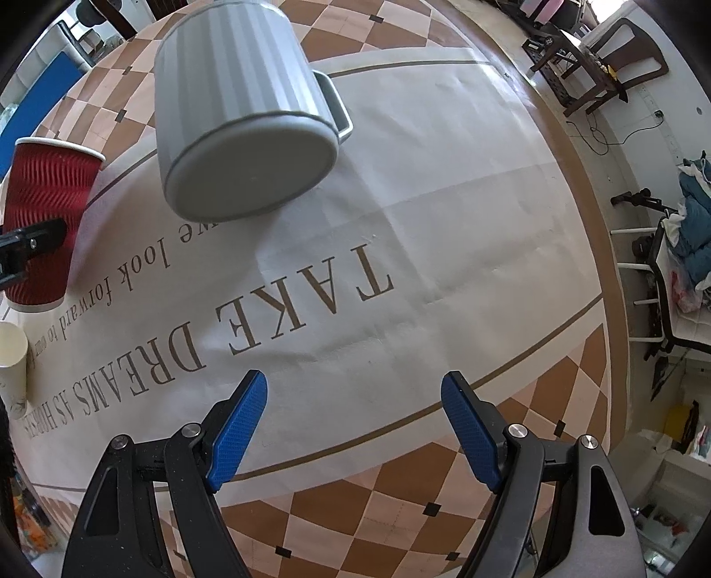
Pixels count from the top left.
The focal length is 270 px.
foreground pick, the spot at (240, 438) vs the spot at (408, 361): the spot at (240, 438)
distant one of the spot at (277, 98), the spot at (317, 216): the spot at (317, 216)
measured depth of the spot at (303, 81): 7.9 cm
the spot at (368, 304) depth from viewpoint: 14.8 cm
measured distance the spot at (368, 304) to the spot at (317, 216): 5.6 cm
